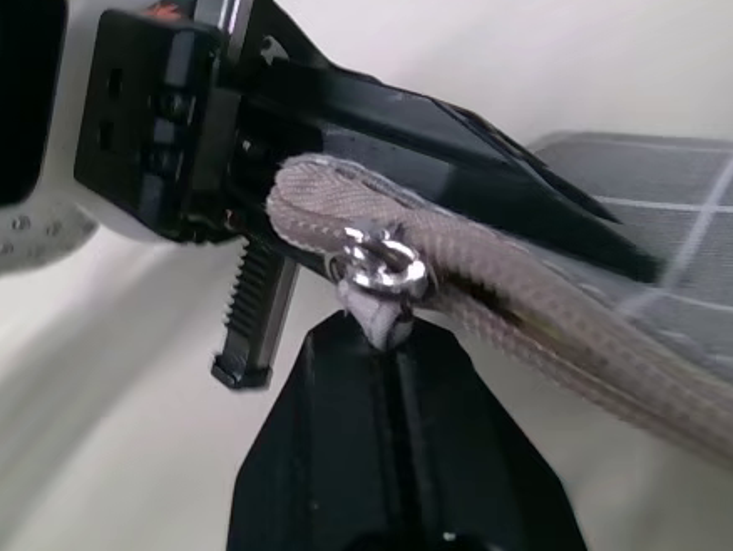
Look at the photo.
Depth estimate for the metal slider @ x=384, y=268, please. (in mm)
About 81 millimetres from the camera.

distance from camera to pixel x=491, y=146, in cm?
The camera is 9.9 centimetres from pixel x=491, y=146.

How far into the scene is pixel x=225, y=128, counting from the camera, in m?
0.116 metres or so.

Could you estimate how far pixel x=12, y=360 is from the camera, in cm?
It's 28.6 centimetres away.

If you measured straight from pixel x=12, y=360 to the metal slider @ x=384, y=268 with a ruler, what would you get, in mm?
Best guess: 264 millimetres.

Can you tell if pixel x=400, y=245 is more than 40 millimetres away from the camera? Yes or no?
yes

